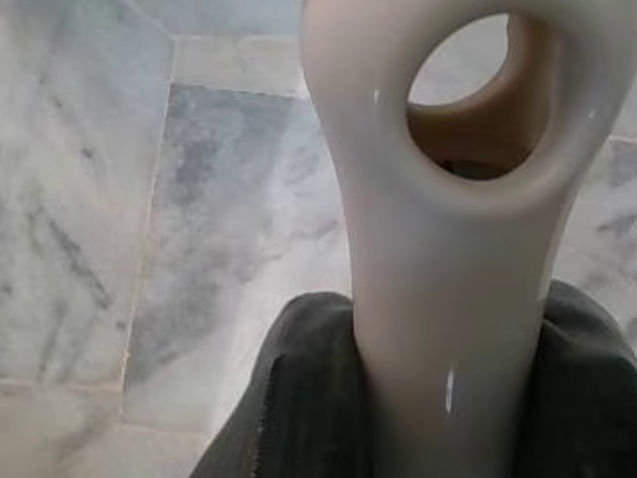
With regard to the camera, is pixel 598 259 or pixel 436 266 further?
pixel 598 259

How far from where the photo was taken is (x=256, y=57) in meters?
0.72

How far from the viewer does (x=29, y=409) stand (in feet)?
2.23

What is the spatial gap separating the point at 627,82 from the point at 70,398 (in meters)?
0.69

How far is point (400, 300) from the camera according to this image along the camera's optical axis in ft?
0.23

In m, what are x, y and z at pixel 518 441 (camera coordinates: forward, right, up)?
(0.083, 0.024, -0.024)

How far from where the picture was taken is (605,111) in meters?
0.06

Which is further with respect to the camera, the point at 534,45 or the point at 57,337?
the point at 57,337

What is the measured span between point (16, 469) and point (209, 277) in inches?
9.67

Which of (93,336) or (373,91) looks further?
(93,336)

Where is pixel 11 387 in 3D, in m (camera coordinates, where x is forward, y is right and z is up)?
(0.683, -0.280, -0.137)

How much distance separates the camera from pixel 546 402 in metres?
0.07

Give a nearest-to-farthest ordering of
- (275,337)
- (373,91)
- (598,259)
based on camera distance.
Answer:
(373,91) < (275,337) < (598,259)

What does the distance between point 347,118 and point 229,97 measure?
0.67 meters

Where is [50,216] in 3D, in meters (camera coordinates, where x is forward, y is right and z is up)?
(0.709, -0.250, 0.020)

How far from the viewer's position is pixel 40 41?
74.3 cm

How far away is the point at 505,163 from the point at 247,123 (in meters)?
0.66

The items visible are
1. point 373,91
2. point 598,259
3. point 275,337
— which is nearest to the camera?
point 373,91

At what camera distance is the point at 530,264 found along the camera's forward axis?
2.64 inches

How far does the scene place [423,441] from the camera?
7.8 cm

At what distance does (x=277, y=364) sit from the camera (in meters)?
0.07
